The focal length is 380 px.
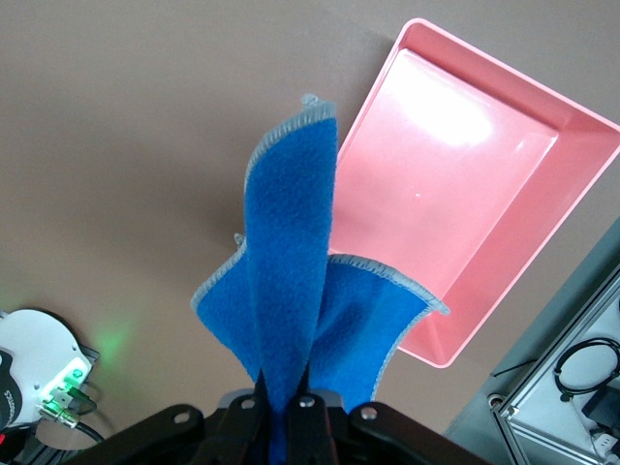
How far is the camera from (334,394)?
131mm

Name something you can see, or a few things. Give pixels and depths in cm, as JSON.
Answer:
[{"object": "royal-blue cloth", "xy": [292, 263], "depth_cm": 13.3}, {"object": "pink bin", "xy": [542, 233], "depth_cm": 40.6}]

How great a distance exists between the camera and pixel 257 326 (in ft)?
0.424

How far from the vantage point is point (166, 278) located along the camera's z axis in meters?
0.579

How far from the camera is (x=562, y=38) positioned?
16.48 inches

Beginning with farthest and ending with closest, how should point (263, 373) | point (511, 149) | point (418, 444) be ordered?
point (511, 149) > point (263, 373) > point (418, 444)

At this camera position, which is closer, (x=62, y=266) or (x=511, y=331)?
(x=511, y=331)

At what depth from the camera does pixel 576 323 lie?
1209mm

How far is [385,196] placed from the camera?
0.498m

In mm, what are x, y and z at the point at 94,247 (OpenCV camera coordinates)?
(-336, 21, 575)

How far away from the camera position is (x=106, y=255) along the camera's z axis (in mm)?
577

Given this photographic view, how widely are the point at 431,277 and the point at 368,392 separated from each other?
15.84 inches

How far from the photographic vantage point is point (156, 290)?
58.9 cm

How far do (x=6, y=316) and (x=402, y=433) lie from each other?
764mm

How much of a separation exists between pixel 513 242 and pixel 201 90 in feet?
1.419

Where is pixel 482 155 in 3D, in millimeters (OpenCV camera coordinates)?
(214, -99, 468)

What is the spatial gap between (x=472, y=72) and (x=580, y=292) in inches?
45.43

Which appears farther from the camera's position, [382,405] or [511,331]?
[511,331]
